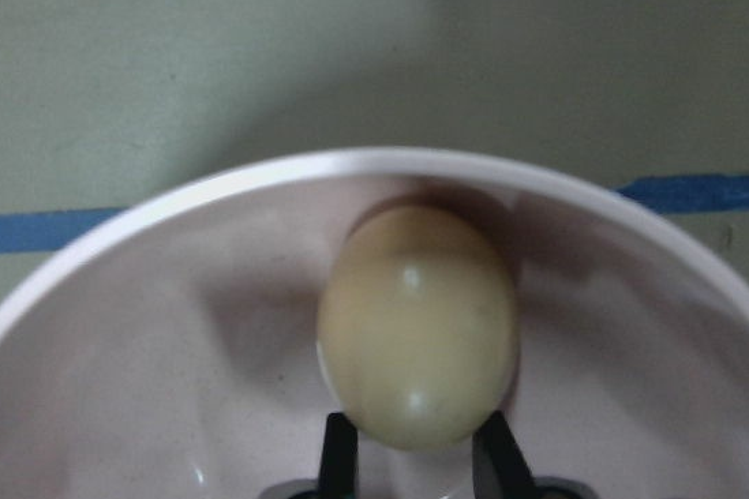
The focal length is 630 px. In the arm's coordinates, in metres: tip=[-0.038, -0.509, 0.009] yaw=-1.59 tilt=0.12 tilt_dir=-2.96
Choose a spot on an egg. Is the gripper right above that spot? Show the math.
Egg: at (418, 334)
Where the gripper would land: (413, 449)
Error right in the picture ~ -0.002 m
Error up in the picture ~ 0.043 m
Picture right, in the arm's axes = (cos(yaw), sin(yaw)) = (cos(-1.59), sin(-1.59)) = (-0.019, -1.000)
Picture up, in the arm's axes = (-sin(yaw), cos(yaw)) = (1.000, -0.019)
Move = error right * picture right + error up * picture up = -0.002 * (-0.019, -1.000) + 0.043 * (1.000, -0.019) = (0.043, 0.001) m
New position = tip + move = (-0.038, -0.509) + (0.043, 0.001) = (0.005, -0.508) m
Length of the move = sqrt(0.043**2 + 0.001**2) = 0.043 m
Lined up (within 0.02 m)? 0.043 >= 0.02, so no
